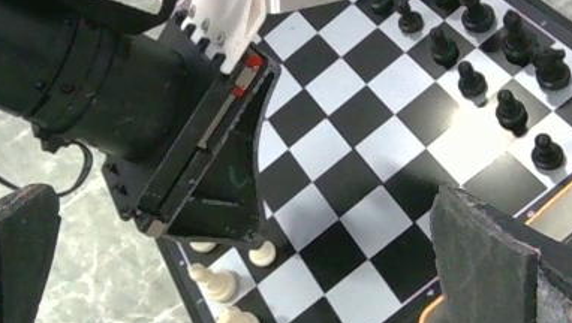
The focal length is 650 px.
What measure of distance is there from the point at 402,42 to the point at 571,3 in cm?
10.3

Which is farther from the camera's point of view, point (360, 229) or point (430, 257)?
point (360, 229)

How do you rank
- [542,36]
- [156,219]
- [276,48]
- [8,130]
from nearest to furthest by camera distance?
1. [156,219]
2. [542,36]
3. [276,48]
4. [8,130]

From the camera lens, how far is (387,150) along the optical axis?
15.23 inches

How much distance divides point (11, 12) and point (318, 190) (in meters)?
0.216

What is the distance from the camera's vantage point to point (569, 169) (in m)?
0.335

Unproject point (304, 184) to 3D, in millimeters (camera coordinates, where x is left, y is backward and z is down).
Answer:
(-11, -403, 14)

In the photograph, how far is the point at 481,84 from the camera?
1.223 feet

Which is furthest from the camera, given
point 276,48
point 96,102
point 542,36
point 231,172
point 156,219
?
point 276,48

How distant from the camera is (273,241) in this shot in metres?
0.396

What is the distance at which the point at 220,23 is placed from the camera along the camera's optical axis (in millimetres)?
283

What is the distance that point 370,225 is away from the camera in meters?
0.372

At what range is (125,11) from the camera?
253 mm

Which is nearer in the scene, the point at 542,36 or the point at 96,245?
the point at 542,36

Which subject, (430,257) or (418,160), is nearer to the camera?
(430,257)

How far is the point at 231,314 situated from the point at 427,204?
4.86 inches

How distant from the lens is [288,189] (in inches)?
16.03

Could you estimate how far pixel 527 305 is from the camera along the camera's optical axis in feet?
0.319

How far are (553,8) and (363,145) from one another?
0.136 metres

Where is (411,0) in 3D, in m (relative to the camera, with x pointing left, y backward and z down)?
(-0.082, -0.426, -0.107)

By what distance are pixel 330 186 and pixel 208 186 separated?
0.100m

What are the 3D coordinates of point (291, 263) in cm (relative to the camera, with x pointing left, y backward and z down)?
(-0.3, -38.4, 5.9)

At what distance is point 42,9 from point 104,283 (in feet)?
0.887
